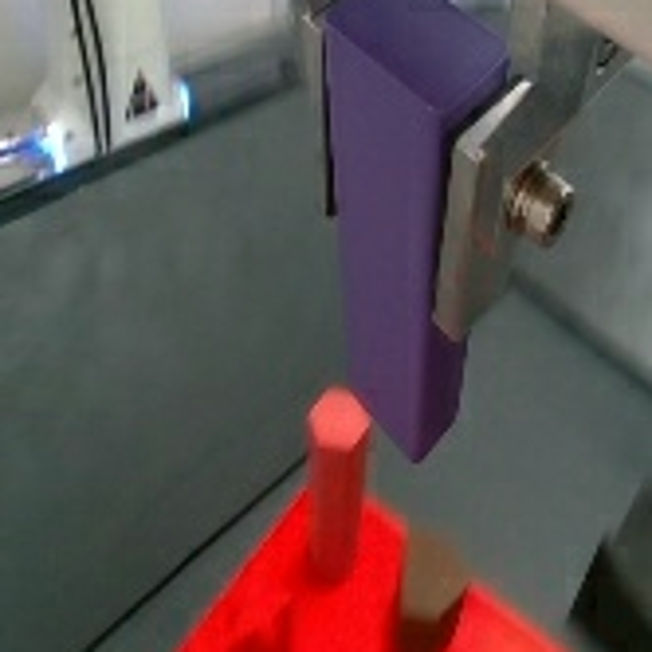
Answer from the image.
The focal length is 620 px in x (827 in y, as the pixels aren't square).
Seen from the camera, pixel (9, 626) lies at a depth of 38 cm.
The scene depth at pixel (159, 194) is 46 cm.
Of pixel (386, 237) and pixel (410, 508), the one nearer the lens is pixel (386, 237).
Pixel (304, 182) appears at a camera distance of 52 cm.
From the lens, pixel (37, 76) is about 86 cm away.
